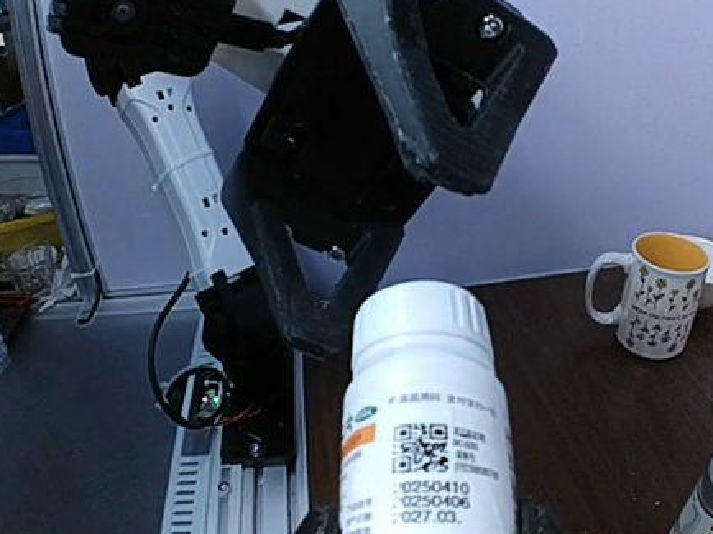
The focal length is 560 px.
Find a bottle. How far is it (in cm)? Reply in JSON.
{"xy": [423, 444], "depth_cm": 8.4}
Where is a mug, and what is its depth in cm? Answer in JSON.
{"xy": [649, 293], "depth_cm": 53.9}
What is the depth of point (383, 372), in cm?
9.8
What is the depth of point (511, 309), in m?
0.67
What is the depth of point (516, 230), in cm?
76.5
